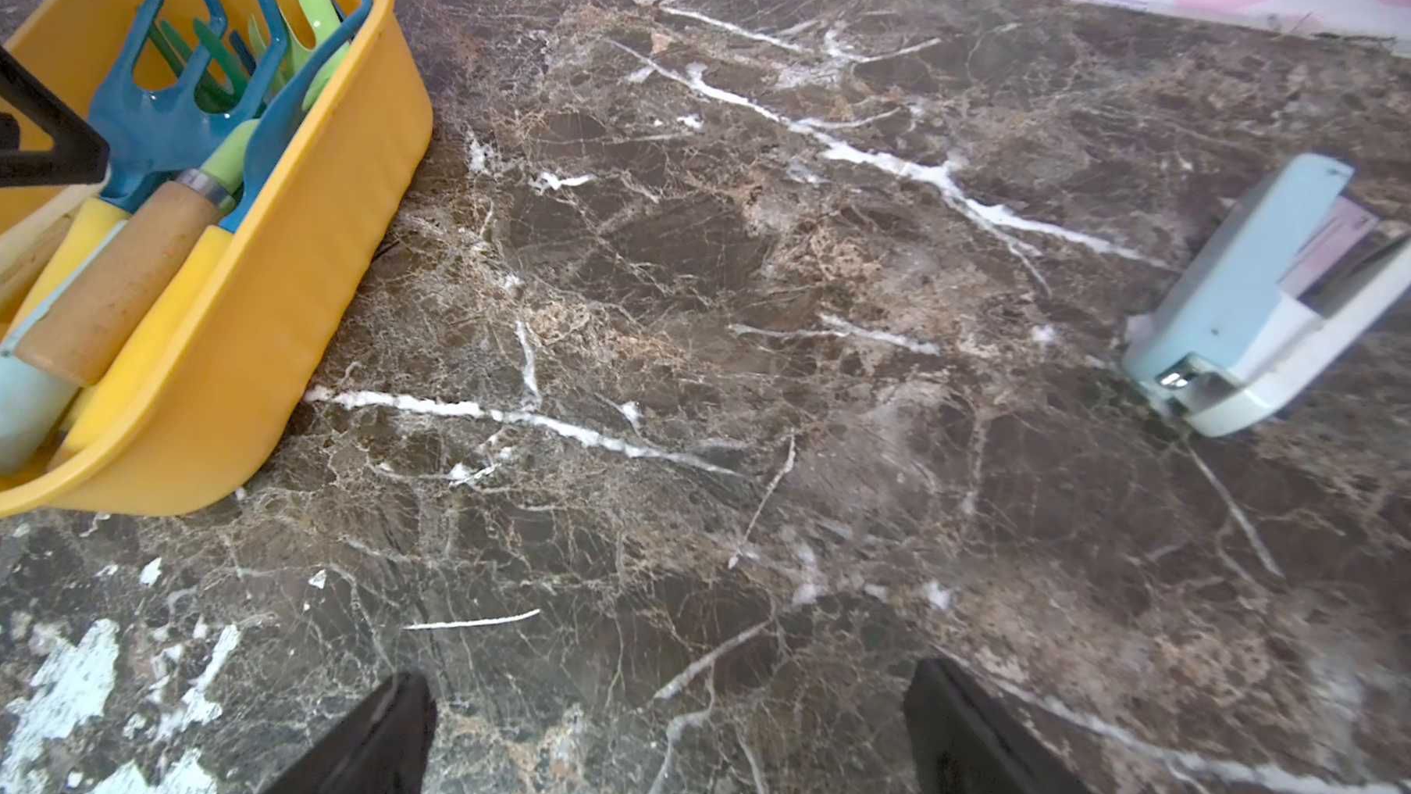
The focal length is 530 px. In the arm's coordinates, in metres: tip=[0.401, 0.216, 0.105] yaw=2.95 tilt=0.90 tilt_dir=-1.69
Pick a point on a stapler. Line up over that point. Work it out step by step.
Stapler: at (1241, 297)
Going straight down, the gripper lands at: (695, 687)
Error right in the picture ≈ 0.186 m
Error up in the picture ≈ 0.111 m
Picture right, in the arm's axes = (cos(yaw), sin(yaw)) = (cos(2.95), sin(2.95)) = (-0.982, 0.190)
Picture up, in the arm's axes = (-sin(yaw), cos(yaw)) = (-0.190, -0.982)
Move = error right × picture right + error up × picture up = 0.186 × (-0.982, 0.190) + 0.111 × (-0.190, -0.982) = (-0.204, -0.074) m
Goal = tip + move = (0.401, 0.216) + (-0.204, -0.074) = (0.197, 0.142) m
Distance to move = √((-0.204)² + (-0.074)²) = 0.217 m
Lined up before the move (within 0.02 m)? 0.217 ≥ 0.02, so no
